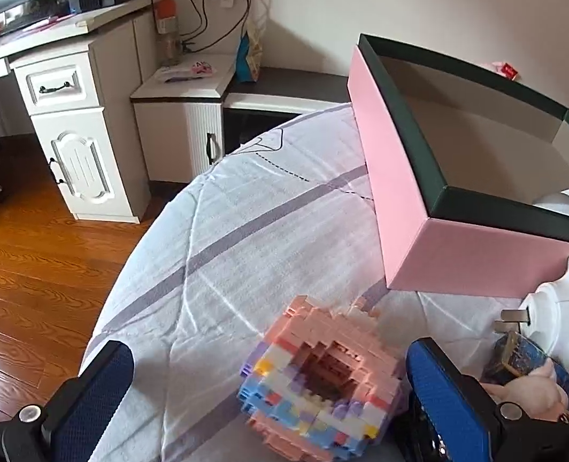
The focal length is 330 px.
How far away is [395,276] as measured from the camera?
13.8cm

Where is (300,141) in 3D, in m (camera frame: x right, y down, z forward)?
(0.011, -0.060, 0.217)

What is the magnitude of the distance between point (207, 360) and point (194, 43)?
4.209 ft

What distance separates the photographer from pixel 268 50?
1.129m

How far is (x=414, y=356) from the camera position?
101mm

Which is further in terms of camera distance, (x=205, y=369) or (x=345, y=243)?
(x=345, y=243)

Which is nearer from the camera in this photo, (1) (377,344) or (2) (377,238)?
(1) (377,344)

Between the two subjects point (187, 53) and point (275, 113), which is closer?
point (275, 113)

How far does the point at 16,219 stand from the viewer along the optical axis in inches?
42.02

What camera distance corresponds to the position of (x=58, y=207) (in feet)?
3.705

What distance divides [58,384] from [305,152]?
0.931 meters

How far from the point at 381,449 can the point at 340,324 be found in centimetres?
4.9

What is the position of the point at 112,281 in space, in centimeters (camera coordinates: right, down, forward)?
(-54.6, 15.6, 93.9)

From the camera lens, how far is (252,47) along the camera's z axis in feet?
3.176

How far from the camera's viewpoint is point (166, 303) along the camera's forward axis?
126mm

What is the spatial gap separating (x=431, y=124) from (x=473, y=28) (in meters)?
1.170

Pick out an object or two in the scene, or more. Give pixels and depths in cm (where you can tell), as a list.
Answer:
- ring-shaped brick model (320,393)
- open pink box (408,185): 13.3 cm
- striped bed cover (221,244): 14.9 cm

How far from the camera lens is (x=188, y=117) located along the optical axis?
3.100ft
